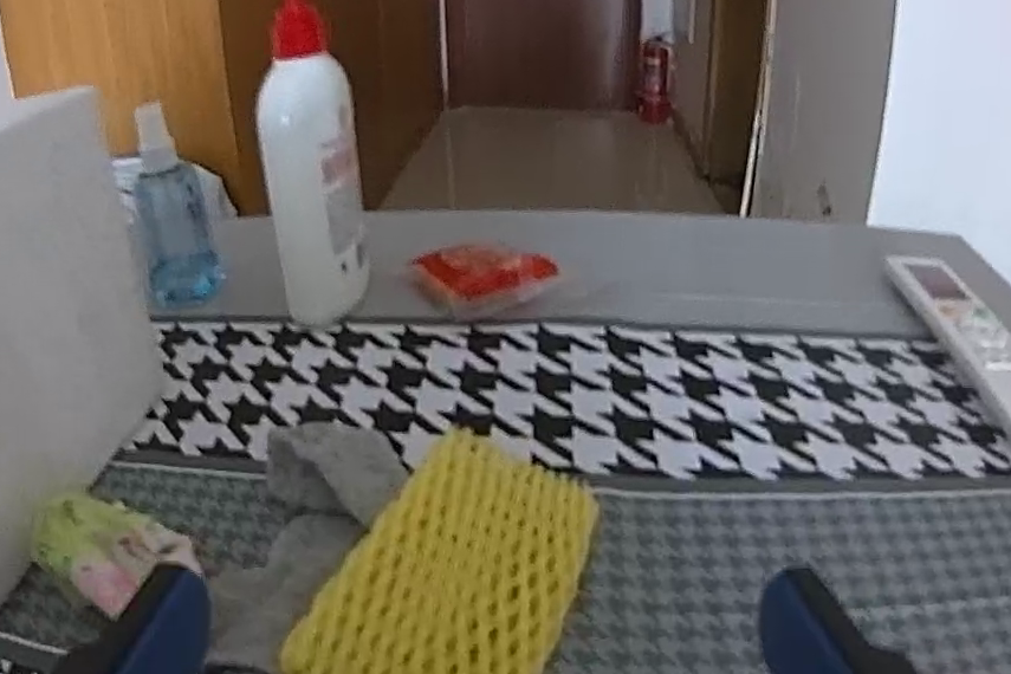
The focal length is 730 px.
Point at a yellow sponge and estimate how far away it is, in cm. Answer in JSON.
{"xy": [432, 632], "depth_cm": 20.6}
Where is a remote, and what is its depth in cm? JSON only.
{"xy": [997, 364], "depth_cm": 31.3}
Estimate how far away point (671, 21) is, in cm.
330.9
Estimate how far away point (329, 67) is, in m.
0.34
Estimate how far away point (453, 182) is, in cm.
276.3
